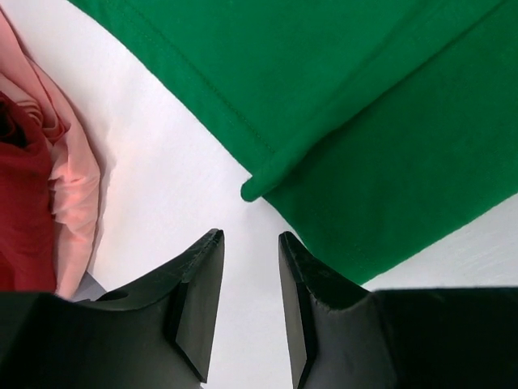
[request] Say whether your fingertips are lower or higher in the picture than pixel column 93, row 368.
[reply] Higher
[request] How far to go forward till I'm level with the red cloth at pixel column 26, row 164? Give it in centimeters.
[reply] 5.0 centimeters
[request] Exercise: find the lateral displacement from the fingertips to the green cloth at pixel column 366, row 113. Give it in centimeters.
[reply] Right 4.7 centimeters
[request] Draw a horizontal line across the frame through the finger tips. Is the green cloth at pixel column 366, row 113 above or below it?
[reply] Above
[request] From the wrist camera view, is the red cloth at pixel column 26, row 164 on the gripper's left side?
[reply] Yes
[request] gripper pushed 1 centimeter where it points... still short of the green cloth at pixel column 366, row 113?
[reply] Yes
